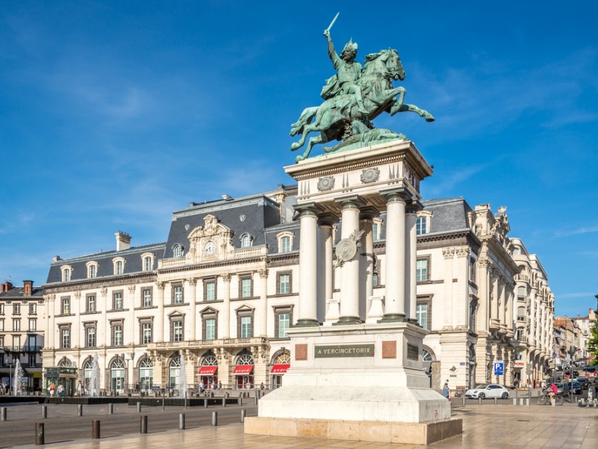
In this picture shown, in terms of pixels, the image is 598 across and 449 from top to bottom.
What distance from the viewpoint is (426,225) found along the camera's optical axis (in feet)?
193

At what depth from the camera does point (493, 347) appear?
63.3 m

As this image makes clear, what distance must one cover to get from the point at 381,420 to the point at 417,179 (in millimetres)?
8229

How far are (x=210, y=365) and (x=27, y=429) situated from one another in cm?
4391

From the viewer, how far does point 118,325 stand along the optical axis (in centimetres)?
7475

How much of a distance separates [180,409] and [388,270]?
24971 millimetres

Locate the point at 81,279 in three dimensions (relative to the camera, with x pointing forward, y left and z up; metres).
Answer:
(78.40, 25.69, -6.42)

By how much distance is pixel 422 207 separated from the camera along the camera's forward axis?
22755mm

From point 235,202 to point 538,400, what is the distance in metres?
34.6

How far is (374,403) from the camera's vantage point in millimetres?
18245

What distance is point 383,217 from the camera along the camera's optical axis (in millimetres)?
56927

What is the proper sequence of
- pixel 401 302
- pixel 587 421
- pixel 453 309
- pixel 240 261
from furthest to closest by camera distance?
pixel 240 261, pixel 453 309, pixel 587 421, pixel 401 302

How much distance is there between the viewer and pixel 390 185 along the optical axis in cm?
2081

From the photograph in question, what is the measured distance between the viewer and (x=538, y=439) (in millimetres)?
18786

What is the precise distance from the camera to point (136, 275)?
73.5 metres

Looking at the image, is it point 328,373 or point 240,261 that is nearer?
point 328,373

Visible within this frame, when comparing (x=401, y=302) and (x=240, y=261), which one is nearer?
(x=401, y=302)

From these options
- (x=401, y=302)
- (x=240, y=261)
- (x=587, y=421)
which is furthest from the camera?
(x=240, y=261)

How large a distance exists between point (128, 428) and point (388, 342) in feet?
34.8

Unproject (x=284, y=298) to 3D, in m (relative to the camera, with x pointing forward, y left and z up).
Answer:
(64.30, 1.44, -7.10)

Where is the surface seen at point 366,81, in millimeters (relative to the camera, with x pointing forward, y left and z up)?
(22704, -2298, 4827)

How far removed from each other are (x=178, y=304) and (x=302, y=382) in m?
52.0

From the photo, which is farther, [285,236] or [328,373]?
[285,236]
